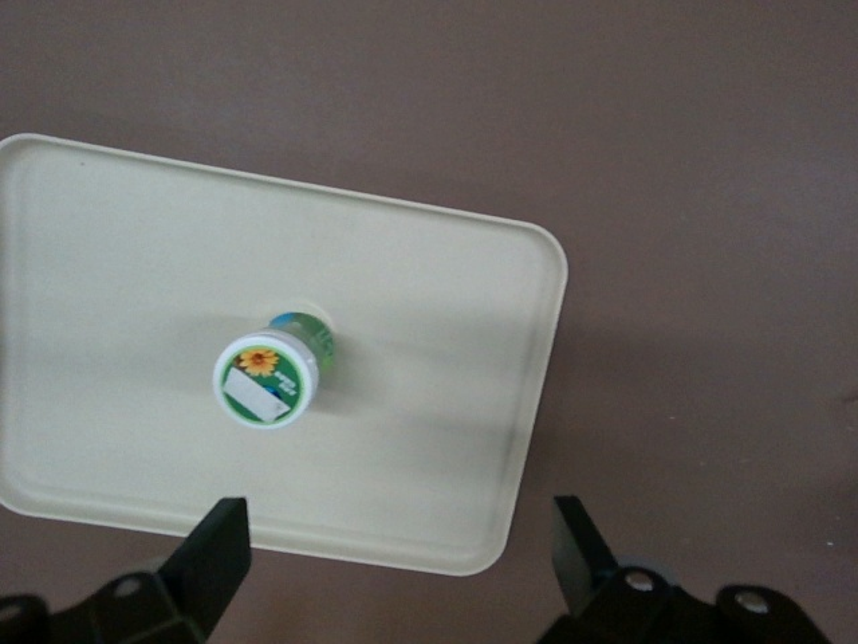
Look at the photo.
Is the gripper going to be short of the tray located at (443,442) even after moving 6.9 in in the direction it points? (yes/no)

yes

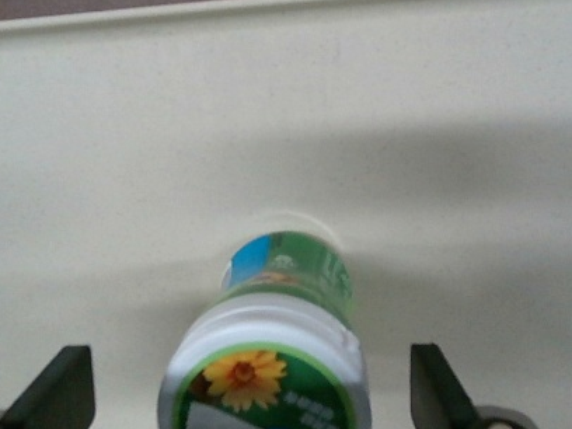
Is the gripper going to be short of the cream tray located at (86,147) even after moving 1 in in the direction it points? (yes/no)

yes

